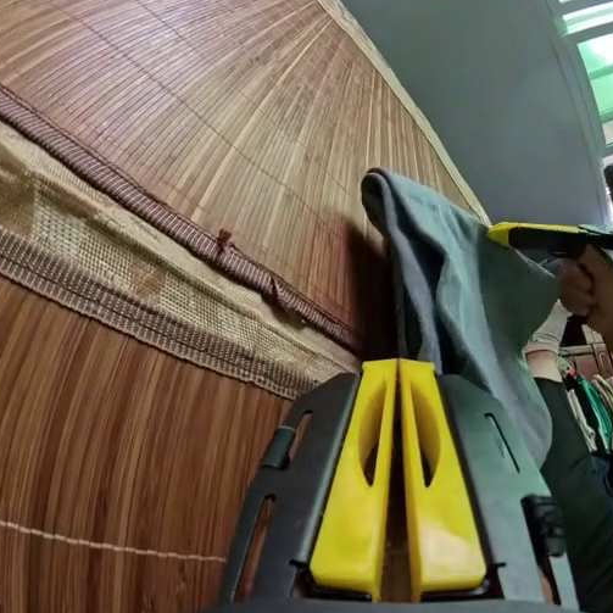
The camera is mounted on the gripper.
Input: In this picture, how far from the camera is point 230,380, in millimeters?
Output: 146 millimeters.
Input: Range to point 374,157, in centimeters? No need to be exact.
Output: Roughly 40 centimeters.
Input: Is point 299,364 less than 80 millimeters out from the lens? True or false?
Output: False.
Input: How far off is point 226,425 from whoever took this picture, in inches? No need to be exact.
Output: It's about 5 inches away.
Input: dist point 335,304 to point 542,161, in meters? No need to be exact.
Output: It's about 1.72 meters.
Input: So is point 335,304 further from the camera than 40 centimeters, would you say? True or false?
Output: False.
